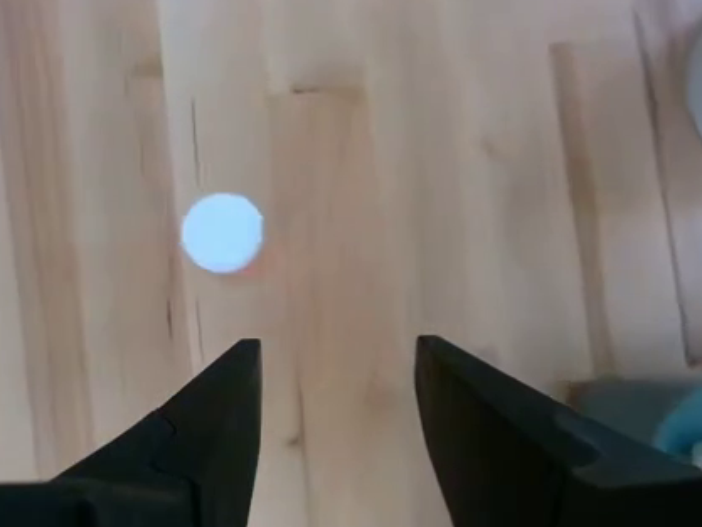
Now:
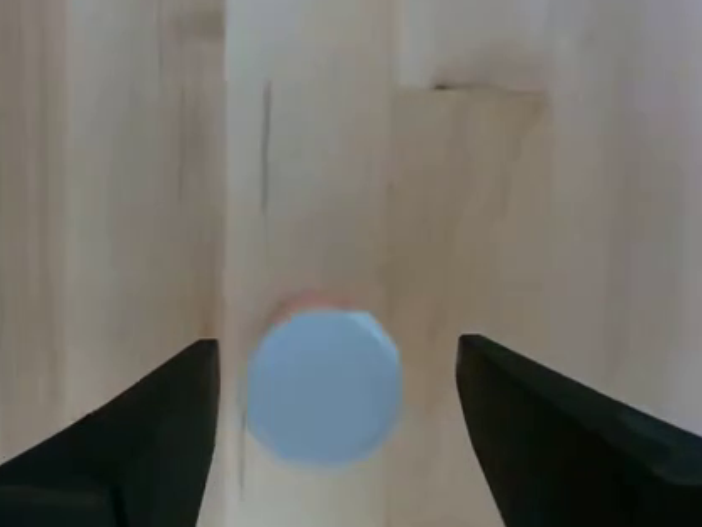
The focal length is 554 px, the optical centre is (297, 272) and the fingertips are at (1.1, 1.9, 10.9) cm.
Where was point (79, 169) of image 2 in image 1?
[82, 166]
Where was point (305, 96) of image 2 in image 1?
[215, 106]
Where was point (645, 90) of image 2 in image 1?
[421, 74]
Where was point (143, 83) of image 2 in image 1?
[117, 109]
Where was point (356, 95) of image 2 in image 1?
[245, 101]
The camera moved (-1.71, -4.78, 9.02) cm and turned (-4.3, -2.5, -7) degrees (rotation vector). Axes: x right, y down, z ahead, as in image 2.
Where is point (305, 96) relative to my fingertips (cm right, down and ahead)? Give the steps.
In image 1: (215, 106)
Lens distortion: small
With the camera's turn undone = (215, 106) rotated by (4.3, 2.5, 7) degrees = (261, 53)
Parallax in x = 261 − 305 = -44 px
Pixels from centre = 261 − 297 = -36 px
Depth = (focal length × move right − pixels from centre × move ahead) / parallax = (554 × (-1.71) − (-36) × 9.02) / (-44) = (-947.34 − (-324.72)) / (-44) = -622.62 / (-44) = 14.2 cm
Right of the camera = (x − centre x) × depth / focal length = (305 − 297) × 14.2 / 554 = 0.2 cm
Down from the camera = (y − centre y) × depth / focal length = (96 − 272) × 14.2 / 554 = -4.5 cm
Offset = (right, down, depth) − fingertips = (0.2, -4.5, 14.2) − (1.1, 1.9, 10.9) = (-0.9, -6.4, 3.3) cm
Would closing now pinch that exact spot? no
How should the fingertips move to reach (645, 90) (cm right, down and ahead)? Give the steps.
In image 1: (421, 74)
Lens distortion: small
With the camera's turn undone = (421, 74) rotated by (4.3, 2.5, 7) degrees = (478, 42)
Parallax in x = 478 − 645 = -167 px
Pixels from centre = 478 − 297 = 181 px
Depth = (focal length × move right − pixels from centre × move ahead) / parallax = (554 × (-1.71) − 181 × 9.02) / (-167) = (-947.34 − 1632.62) / (-167) = -2579.96 / (-167) = 15.4 cm
Right of the camera = (x − centre x) × depth / focal length = (645 − 297) × 15.4 / 554 = 9.7 cm
Down from the camera = (y − centre y) × depth / focal length = (90 − 272) × 15.4 / 554 = -5.1 cm
Offset = (right, down, depth) − fingertips = (9.7, -5.1, 15.4) − (1.1, 1.9, 10.9) = (8.6, -7.0, 4.5) cm
Would closing now pinch that exact spot? no
